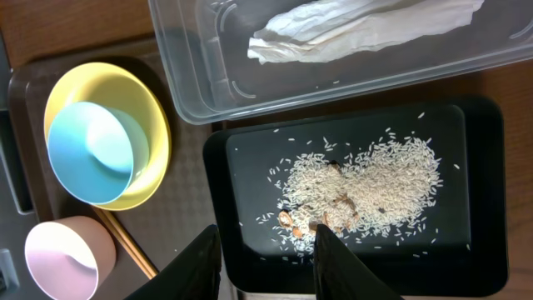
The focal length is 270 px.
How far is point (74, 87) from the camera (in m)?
0.34
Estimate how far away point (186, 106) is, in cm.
21.5
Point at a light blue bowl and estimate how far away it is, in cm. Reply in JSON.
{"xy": [98, 150], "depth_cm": 36.0}
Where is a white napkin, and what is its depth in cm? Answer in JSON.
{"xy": [328, 29], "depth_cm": 25.2}
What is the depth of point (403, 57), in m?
0.26
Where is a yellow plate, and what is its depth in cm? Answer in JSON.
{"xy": [97, 82], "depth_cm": 34.1}
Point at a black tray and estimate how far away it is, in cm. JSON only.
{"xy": [454, 272], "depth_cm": 27.8}
